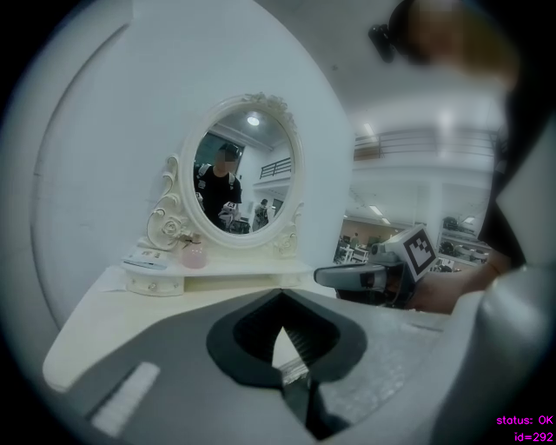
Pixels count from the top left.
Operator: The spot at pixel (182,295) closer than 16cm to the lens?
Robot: no
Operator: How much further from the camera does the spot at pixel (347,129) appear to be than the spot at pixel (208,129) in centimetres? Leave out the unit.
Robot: 56.0
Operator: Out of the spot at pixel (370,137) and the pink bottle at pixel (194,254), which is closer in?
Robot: pink bottle at pixel (194,254)
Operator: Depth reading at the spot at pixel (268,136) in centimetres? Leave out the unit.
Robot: 55.2
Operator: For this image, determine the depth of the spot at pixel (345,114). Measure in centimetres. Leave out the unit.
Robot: 91.7
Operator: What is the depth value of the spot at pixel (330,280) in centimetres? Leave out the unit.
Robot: 16.9
